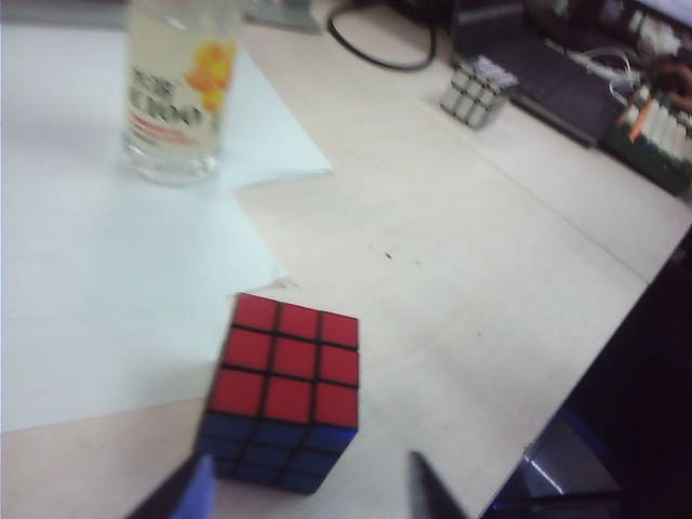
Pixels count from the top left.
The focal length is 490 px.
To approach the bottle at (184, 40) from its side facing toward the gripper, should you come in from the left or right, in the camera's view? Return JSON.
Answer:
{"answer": "right"}
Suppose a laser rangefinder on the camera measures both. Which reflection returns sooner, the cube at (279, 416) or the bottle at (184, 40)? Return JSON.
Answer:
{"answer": "the cube"}
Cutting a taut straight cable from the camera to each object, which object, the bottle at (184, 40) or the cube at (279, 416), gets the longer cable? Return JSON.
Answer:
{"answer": "the bottle"}
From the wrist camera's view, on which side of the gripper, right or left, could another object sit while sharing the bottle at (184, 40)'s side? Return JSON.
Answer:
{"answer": "left"}
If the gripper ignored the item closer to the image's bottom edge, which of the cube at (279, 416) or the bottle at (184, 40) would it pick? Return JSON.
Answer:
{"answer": "the bottle"}
